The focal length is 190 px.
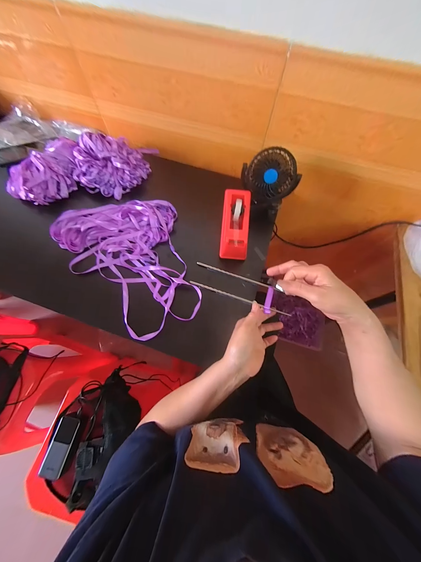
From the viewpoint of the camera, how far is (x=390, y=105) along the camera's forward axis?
345 millimetres

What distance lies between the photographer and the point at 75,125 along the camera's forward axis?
577mm

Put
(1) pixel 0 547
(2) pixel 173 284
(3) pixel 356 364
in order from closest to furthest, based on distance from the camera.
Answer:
(3) pixel 356 364 < (2) pixel 173 284 < (1) pixel 0 547

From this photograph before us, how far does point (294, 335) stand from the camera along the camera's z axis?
101.3 centimetres

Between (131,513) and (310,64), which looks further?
(310,64)

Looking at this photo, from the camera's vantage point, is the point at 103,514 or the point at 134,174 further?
the point at 134,174

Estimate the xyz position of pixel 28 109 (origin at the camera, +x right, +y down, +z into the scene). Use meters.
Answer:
(-0.536, -0.504, 0.567)

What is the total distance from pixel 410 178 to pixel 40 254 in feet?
4.257

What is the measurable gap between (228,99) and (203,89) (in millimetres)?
58

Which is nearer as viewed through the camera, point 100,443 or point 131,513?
point 131,513

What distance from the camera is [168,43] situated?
361 millimetres

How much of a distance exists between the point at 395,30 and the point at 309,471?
0.836 meters

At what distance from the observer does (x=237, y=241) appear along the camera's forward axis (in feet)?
1.291

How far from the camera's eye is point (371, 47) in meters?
0.452

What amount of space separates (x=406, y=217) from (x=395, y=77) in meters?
0.360

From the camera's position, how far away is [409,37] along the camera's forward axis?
407 millimetres

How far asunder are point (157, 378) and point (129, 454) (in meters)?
0.497

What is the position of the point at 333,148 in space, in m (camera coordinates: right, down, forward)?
(0.278, -0.301, 0.437)

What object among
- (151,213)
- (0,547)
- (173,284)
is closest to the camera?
(173,284)

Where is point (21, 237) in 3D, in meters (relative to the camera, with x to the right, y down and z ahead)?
(-0.774, -0.178, 0.786)

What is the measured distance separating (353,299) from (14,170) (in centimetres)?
78.7

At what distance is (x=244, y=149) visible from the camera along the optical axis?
505 millimetres

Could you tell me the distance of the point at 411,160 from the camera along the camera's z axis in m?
0.415
